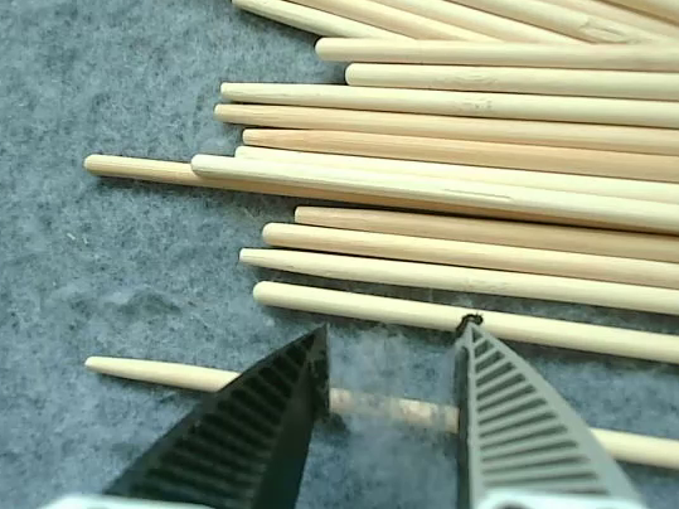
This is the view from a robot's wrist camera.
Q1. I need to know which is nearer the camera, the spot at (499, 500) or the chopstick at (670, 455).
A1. The spot at (499, 500)

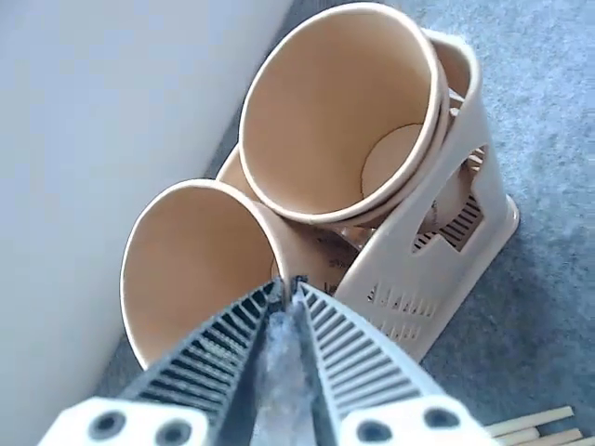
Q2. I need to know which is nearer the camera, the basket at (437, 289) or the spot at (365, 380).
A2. The spot at (365, 380)

